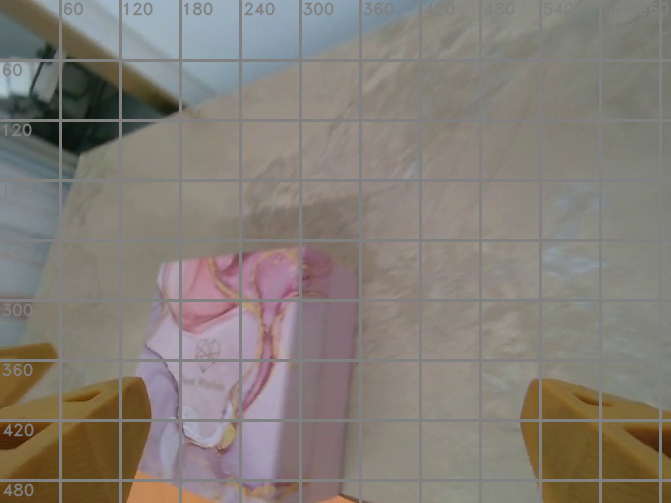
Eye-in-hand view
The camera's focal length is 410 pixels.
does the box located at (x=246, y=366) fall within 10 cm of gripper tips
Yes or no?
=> no
